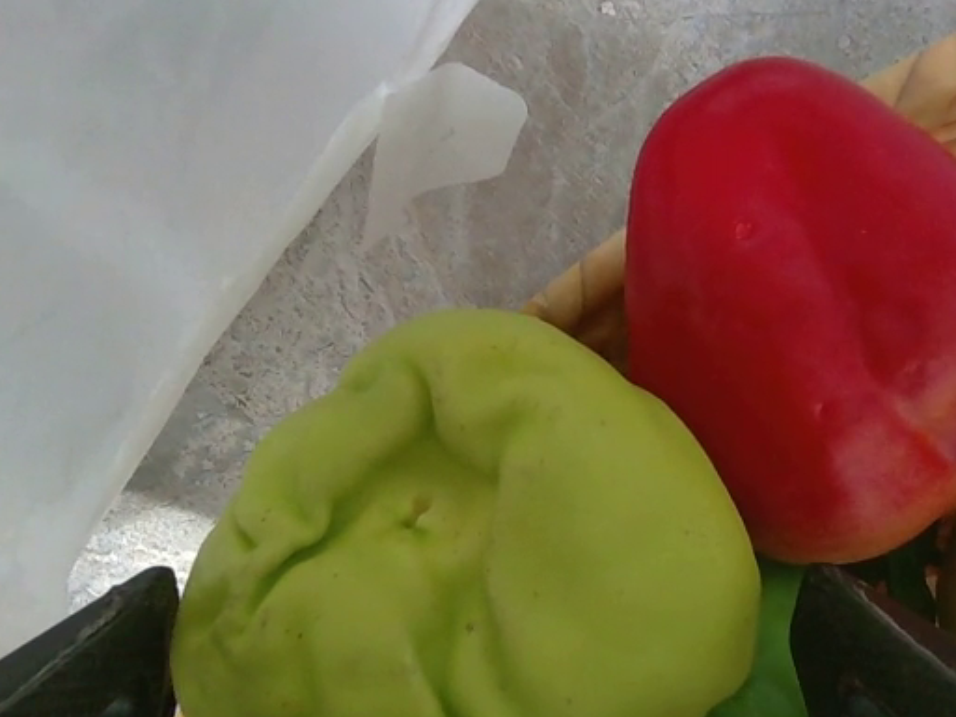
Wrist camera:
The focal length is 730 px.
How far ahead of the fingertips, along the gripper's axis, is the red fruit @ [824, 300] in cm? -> 1.4
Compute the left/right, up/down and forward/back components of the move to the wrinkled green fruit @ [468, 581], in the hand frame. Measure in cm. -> left: 0.3 / up: 1.5 / back: 1.1
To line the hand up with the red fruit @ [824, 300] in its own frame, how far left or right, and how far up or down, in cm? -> right: 4.1 / up: 3.8
